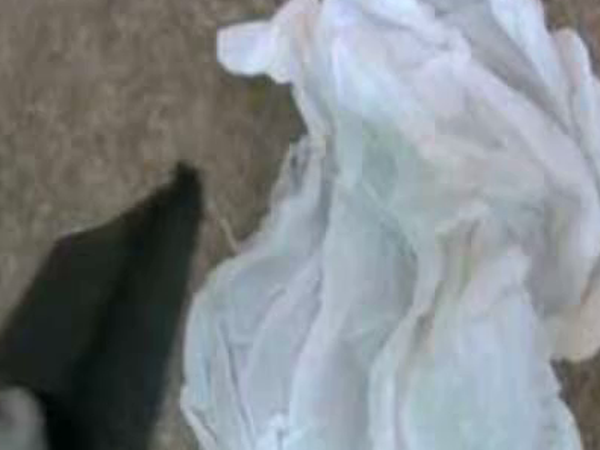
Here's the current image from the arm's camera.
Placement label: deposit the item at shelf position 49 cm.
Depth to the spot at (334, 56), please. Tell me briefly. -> I'd say 0.139m.
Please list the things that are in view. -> Crumpled white material, dark pointed object, brown surface
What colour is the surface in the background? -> The surface is a greyish brown.
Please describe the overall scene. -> A crumpled, whitish, thin-looking material lies on a brownish surface and fills much of the right side of the view. A dark, pointed object, which may be part of the gripper, extends in from the lower left. The image is somewhat blurry.
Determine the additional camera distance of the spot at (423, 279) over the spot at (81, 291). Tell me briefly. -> Approximately 0.039m.
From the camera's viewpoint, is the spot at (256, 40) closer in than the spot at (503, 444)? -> Nope
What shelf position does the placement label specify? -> 49 cm
